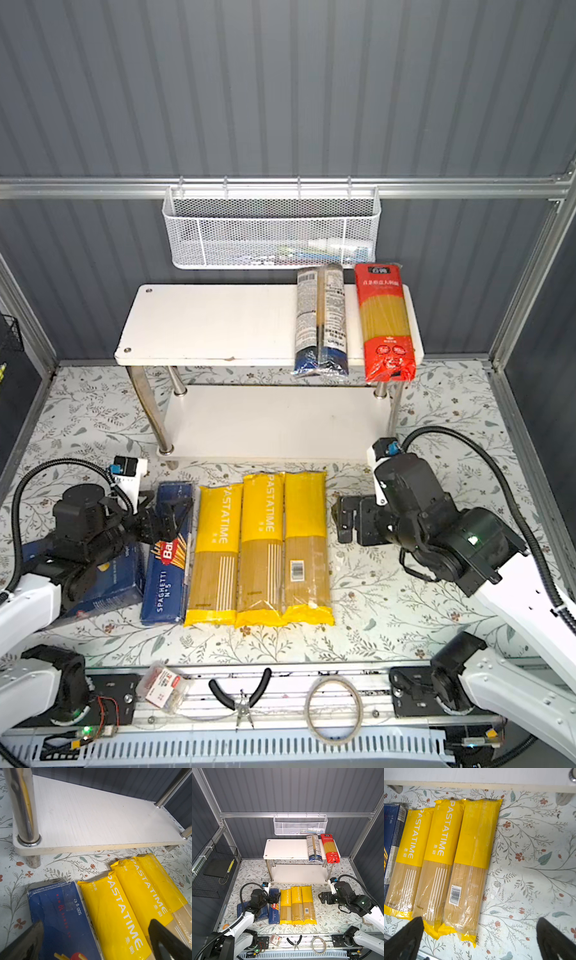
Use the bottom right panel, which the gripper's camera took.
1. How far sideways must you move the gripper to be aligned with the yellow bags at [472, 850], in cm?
left by 1.3 centimeters
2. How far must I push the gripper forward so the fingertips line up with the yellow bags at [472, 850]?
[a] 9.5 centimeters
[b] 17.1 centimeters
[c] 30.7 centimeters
b
